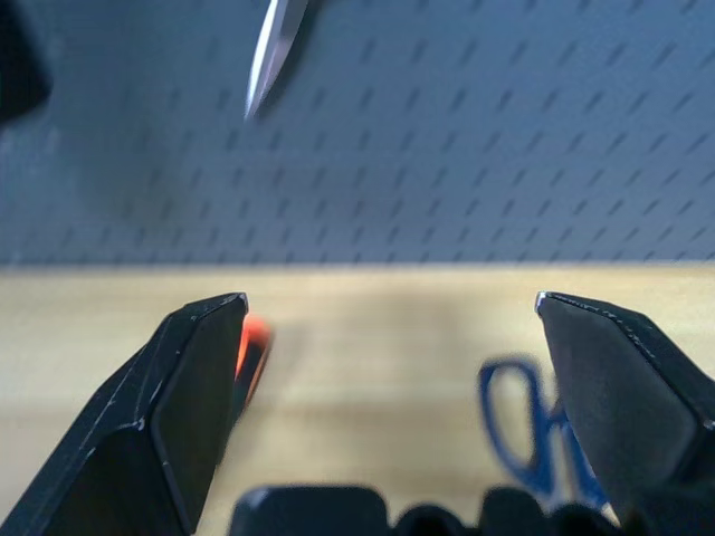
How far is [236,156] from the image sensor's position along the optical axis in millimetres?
245

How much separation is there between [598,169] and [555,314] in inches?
7.85

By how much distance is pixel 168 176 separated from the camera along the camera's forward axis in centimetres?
25.4

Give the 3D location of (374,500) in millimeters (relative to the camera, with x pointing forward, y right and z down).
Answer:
(56, 2, 30)

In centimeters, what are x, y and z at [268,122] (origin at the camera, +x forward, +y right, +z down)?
(22.8, -4.6, -7.6)

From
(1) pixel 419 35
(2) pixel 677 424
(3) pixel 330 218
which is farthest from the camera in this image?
(3) pixel 330 218

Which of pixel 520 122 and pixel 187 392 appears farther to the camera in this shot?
pixel 520 122

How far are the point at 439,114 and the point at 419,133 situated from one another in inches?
0.57

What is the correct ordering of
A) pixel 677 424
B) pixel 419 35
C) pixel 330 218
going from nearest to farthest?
pixel 677 424 → pixel 419 35 → pixel 330 218

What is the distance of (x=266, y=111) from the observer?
222 millimetres

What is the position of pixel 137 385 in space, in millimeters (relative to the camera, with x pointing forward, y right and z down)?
(66, -33, 17)

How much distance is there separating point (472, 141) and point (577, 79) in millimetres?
57

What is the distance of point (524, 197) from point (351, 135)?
4.62 inches

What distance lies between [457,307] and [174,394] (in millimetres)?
258

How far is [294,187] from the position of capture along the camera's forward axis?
0.861 feet

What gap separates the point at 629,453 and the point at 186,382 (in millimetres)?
74

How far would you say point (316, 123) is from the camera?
22.9 cm

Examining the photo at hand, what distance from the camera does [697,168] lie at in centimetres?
26.2

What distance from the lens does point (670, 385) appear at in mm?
65

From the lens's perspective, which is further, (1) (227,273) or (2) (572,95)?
(1) (227,273)

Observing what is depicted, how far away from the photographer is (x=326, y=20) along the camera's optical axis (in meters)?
0.19

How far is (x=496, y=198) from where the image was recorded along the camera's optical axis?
0.28 metres

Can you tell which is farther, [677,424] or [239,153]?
[239,153]
